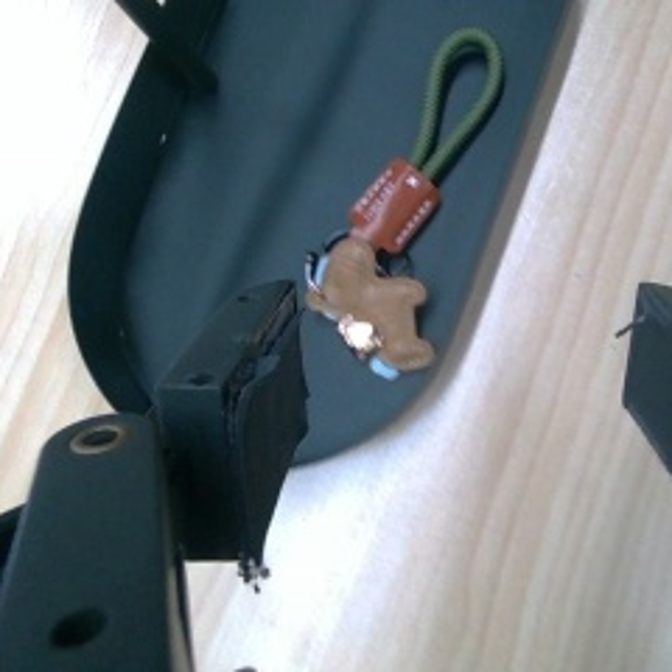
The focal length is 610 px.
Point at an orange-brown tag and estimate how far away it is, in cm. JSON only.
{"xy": [396, 203], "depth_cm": 24.2}
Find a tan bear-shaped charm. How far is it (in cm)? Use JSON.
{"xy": [365, 301], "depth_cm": 23.7}
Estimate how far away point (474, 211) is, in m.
0.25
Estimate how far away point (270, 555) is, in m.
0.24
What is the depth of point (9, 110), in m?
0.28
